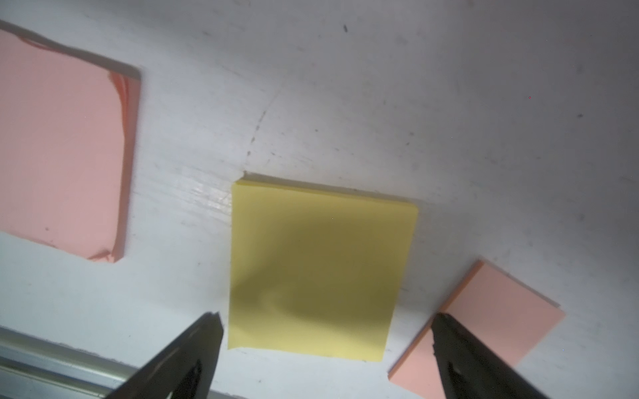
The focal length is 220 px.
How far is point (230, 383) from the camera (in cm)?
12.4
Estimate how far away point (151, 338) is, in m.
0.12
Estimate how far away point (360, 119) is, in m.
0.09
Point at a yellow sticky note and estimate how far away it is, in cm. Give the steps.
Pixel: (320, 247)
Endpoints: (231, 263), (399, 286)
Size in the image = √((399 - 231)² + (286 - 263)²) = 170 px
Actual size ≈ 7.7 cm
Distance = focal length × actual size / size in the image = 220 × 7.7 / 170 = 10.0 cm
